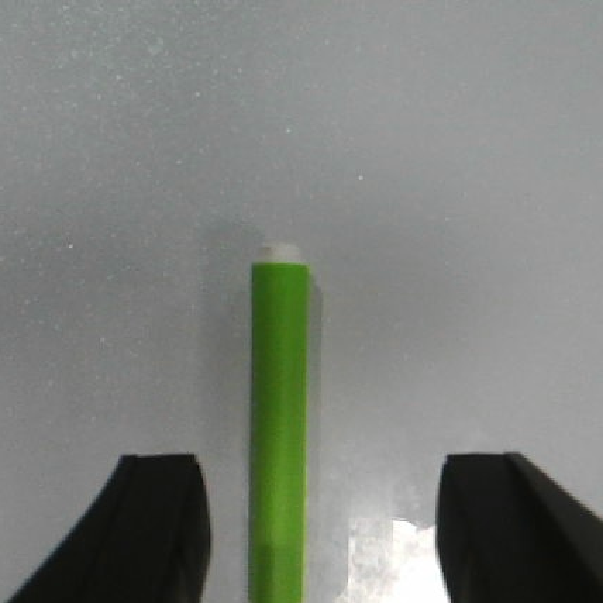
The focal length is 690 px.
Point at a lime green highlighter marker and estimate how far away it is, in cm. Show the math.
Location: (278, 451)
Opposite edges: (250, 461), (307, 461)
Span in the image = 307 − 250 = 57 px
Real span ≈ 1.5 cm
Depth = focal length × real span / span in the image = 690 × 1.5 / 57 = 18.2 cm
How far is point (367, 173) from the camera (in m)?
0.202
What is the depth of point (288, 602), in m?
0.187
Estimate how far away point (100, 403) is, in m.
0.201
